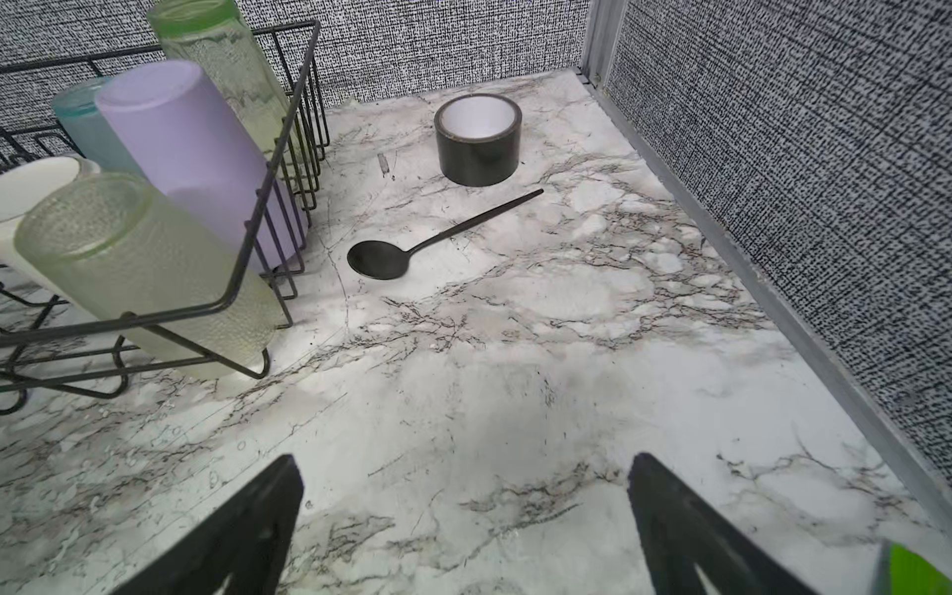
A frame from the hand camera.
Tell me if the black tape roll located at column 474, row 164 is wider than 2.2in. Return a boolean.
True
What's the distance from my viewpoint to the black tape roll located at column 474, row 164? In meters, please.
~0.34m.
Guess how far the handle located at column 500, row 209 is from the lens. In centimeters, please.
~34cm.
